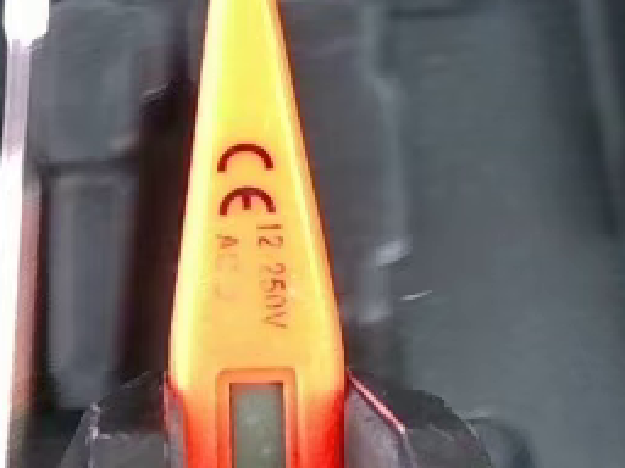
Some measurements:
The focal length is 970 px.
Looking at the point at (152, 45) and the point at (294, 459), what sits nearer the lens is the point at (294, 459).
The depth of the small all-orange tester screwdriver at (250, 205) is 93 mm.
Between the point at (447, 330) and the point at (303, 437), the one more in the foreground is the point at (303, 437).
The point at (81, 313) is at a depth of 103 mm.
